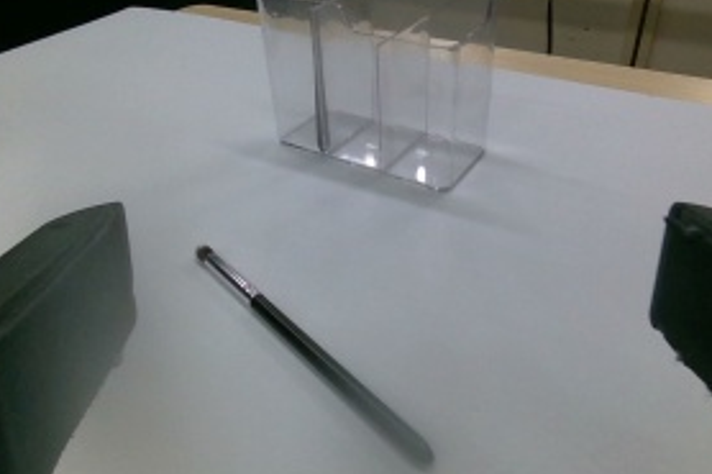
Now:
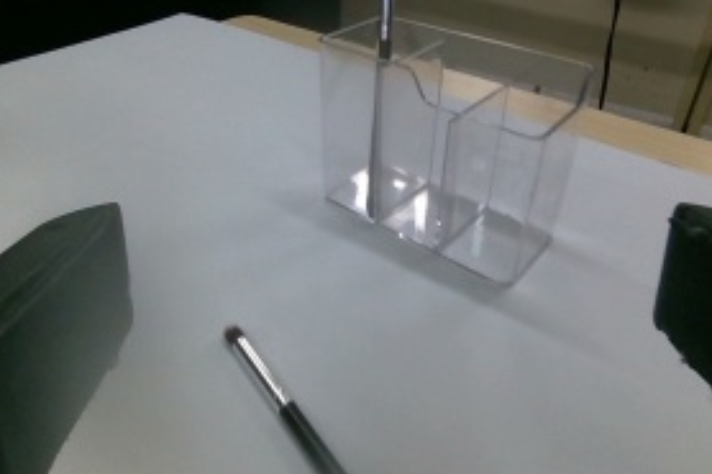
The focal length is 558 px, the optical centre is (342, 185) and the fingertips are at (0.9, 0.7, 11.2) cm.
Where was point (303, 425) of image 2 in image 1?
[271, 309]
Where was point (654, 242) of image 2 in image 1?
[593, 151]
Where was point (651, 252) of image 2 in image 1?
[591, 158]
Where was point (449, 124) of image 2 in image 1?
[378, 48]
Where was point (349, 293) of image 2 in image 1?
[307, 213]
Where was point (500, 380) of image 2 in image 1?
[444, 263]
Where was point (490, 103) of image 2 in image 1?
[413, 29]
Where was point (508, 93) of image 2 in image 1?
[430, 21]
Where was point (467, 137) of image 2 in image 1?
[395, 57]
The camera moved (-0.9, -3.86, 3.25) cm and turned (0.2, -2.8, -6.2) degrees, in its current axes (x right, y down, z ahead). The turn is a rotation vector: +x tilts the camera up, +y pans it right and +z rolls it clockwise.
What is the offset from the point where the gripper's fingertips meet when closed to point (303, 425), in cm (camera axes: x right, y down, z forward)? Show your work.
Same point in image 1: (271, 309)
Lens distortion: small
With the camera's turn undone = (271, 309) rotated by (-0.2, 2.8, 6.2) degrees = (285, 303)
Parallax in y = 303 − 425 = -122 px
Pixels from centre = 303 − 185 = 118 px
Depth = (focal length × move down − pixels from centre × move ahead) / parallax = (558 × (-3.86) − 118 × 3.25) / (-122) = (-2153.88 − 383.5) / (-122) = -2537.38 / (-122) = 20.8 cm
Right of the camera = (x − centre x) × depth / focal length = (303 − 342) × 20.8 / 558 = -1.5 cm
Down from the camera = (y − centre y) × depth / focal length = (425 − 185) × 20.8 / 558 = 8.9 cm
Offset = (right, down, depth) − fingertips = (-1.5, 8.9, 20.8) − (0.9, 0.7, 11.2) = (-2.4, 8.2, 9.6) cm
Between the fingers? no
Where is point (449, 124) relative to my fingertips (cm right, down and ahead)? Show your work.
Same point in image 1: (378, 48)
Lens distortion: small
With the camera's turn undone = (378, 48) rotated by (-0.2, 2.8, 6.2) degrees = (420, 56)
Parallax in y = 56 − 124 = -68 px
Pixels from centre = 56 − 185 = -129 px
Depth = (focal length × move down − pixels from centre × move ahead) / parallax = (558 × (-3.86) − (-129) × 3.25) / (-68) = (-2153.88 − (-419.25)) / (-68) = -1734.63 / (-68) = 25.5 cm
Right of the camera = (x − centre x) × depth / focal length = (449 − 342) × 25.5 / 558 = 4.9 cm
Down from the camera = (y − centre y) × depth / focal length = (124 − 185) × 25.5 / 558 = -2.8 cm
Offset = (right, down, depth) − fingertips = (4.9, -2.8, 25.5) − (0.9, 0.7, 11.2) = (4.0, -3.5, 14.3) cm
Between the fingers? no
